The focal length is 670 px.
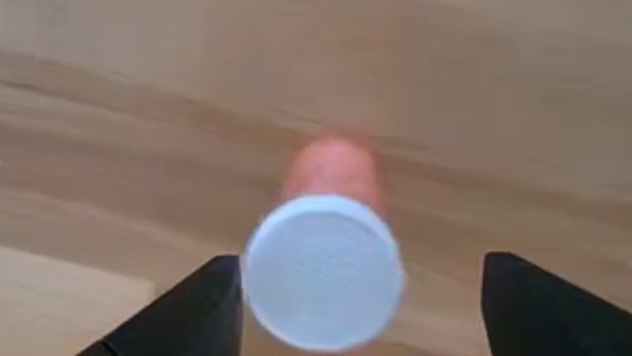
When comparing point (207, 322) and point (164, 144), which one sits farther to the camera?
point (164, 144)

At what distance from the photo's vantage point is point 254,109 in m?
0.168

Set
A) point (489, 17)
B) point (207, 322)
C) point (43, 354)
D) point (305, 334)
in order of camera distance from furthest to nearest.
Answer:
point (43, 354) > point (489, 17) > point (305, 334) > point (207, 322)

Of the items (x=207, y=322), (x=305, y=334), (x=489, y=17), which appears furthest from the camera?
(x=489, y=17)

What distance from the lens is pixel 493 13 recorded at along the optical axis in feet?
0.521

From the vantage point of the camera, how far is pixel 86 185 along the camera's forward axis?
0.577 ft

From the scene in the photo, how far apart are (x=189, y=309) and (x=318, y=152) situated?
0.285ft

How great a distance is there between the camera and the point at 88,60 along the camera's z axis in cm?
16.6

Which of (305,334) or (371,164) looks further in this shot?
(371,164)

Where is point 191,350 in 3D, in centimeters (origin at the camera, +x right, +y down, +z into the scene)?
(-1.4, 1.9, 7.2)

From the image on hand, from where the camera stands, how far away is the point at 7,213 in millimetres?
179

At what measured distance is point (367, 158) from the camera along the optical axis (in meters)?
0.168

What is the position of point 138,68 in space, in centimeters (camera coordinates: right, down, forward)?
(-4.5, -2.8, 16.6)

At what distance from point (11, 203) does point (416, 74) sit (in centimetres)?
11.3

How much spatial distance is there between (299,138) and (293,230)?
0.066 m

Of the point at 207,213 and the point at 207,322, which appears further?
the point at 207,213

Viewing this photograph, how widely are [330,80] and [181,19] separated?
0.040 m

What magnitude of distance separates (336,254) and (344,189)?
0.109 ft

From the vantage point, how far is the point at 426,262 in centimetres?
17.8

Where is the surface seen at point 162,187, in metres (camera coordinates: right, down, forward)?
(-0.041, 0.002, 0.175)

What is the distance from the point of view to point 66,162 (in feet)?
0.571

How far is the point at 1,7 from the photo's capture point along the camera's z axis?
163 mm

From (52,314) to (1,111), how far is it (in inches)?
2.31
